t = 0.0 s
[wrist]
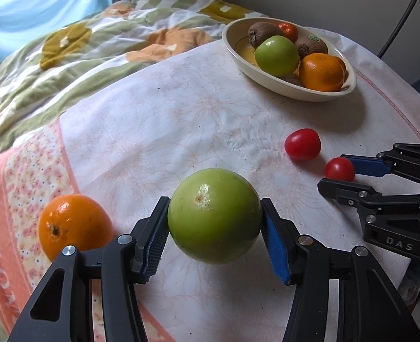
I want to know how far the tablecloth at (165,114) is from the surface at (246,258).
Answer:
About 153mm
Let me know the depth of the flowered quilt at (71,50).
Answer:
About 492mm
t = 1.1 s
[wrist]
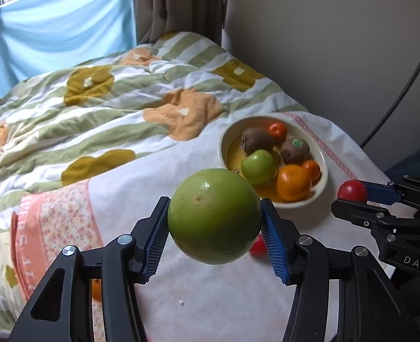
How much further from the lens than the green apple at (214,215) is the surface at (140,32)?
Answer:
About 870mm
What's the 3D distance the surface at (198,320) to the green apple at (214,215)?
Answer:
About 204mm
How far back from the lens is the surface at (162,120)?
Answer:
About 636mm
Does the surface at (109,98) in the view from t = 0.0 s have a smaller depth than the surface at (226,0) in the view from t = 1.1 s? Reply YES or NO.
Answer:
YES
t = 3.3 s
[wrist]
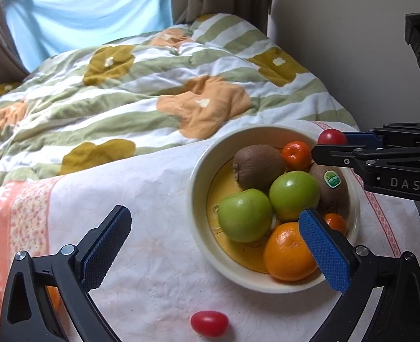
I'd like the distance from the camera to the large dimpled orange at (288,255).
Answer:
About 150mm
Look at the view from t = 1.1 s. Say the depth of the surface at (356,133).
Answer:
About 729mm
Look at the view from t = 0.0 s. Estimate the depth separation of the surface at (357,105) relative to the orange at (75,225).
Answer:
About 121mm
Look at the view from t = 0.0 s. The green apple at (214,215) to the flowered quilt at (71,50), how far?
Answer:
About 792mm
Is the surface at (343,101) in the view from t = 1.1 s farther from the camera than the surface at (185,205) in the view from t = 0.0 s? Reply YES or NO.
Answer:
YES
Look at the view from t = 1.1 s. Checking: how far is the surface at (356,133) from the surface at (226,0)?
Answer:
About 1152mm
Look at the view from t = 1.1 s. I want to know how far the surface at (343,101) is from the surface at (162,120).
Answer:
About 782mm
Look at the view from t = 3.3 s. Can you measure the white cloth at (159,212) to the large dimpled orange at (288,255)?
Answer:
About 146mm
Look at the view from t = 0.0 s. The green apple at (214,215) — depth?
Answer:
About 84mm
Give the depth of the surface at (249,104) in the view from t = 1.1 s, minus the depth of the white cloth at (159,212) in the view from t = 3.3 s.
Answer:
493mm
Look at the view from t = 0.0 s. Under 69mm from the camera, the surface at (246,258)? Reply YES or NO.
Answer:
NO
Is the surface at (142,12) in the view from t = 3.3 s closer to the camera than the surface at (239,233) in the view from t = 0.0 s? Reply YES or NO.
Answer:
NO
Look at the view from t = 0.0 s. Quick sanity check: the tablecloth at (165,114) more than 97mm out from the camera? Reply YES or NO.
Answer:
YES
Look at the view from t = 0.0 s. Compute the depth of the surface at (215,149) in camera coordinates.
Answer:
About 178mm
